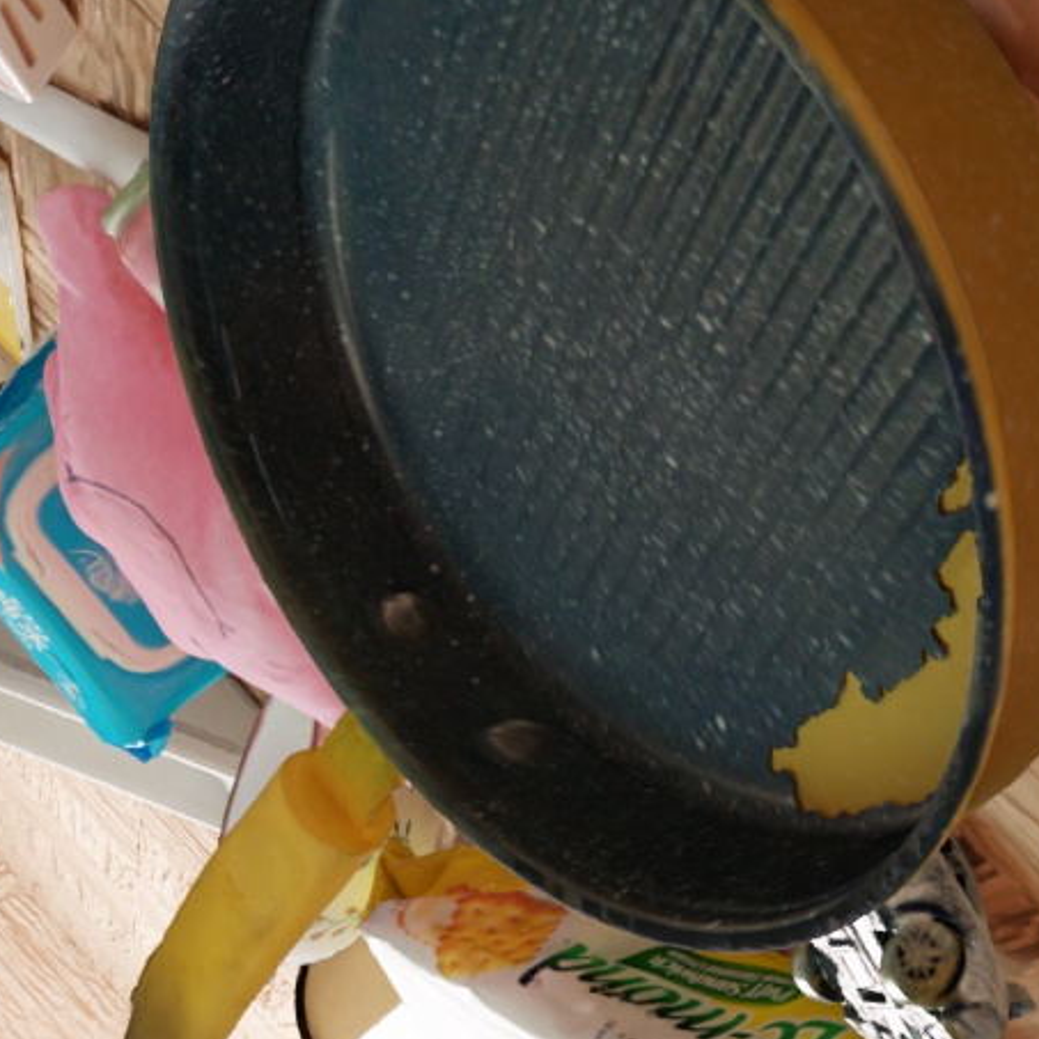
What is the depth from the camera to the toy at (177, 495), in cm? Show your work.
Edges: (71, 184), (283, 704)
Physical size parallel to the image plane ≈ 16.5 cm
Size in pixels = √((283 - 71)² + (704 - 184)²) = 562 px
Focal length ≈ 2100 px
Distance from the camera = focal length × physical size / size in pixels = 2100 × 16.5 / 562 = 61.7 cm
